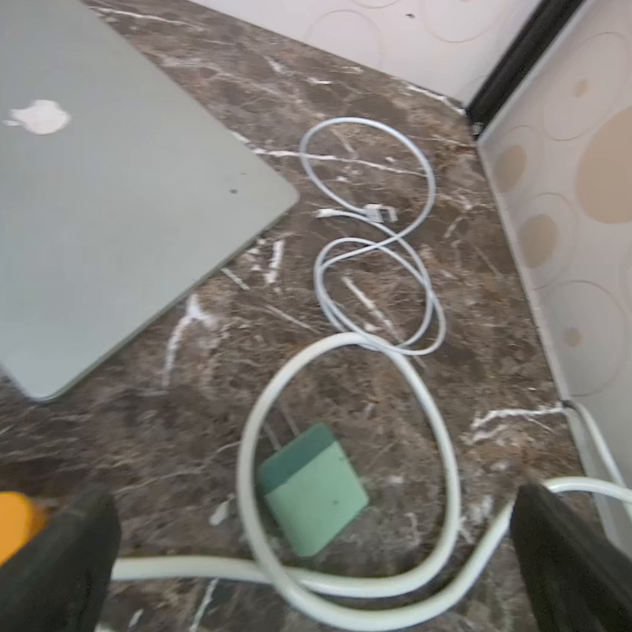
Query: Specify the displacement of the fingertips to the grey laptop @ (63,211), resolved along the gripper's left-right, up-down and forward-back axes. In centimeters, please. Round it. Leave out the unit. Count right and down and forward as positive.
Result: [-15, -1, +17]
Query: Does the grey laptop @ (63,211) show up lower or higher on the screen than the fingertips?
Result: higher
